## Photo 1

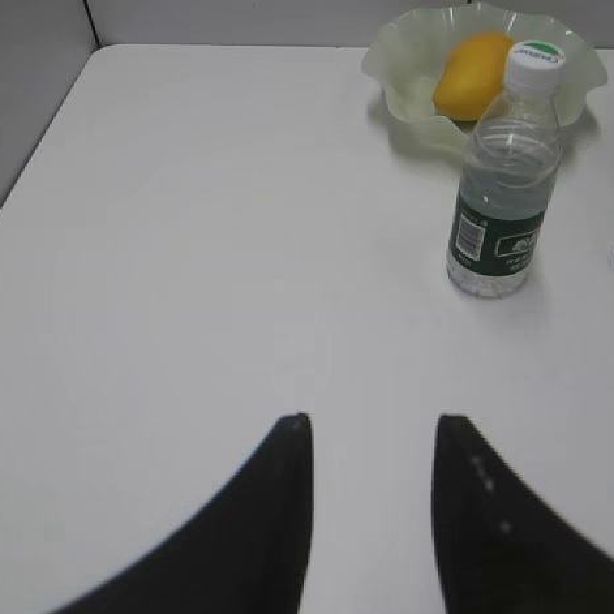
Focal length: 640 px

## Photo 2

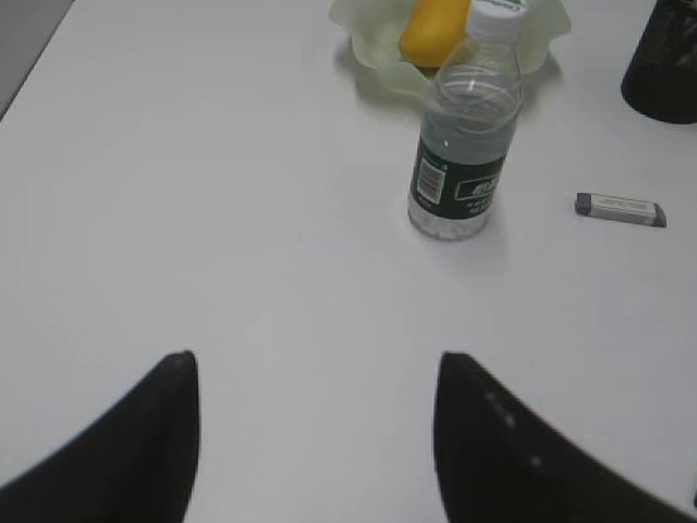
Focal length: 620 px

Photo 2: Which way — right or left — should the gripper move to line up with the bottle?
right
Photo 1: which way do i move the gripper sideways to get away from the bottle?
left
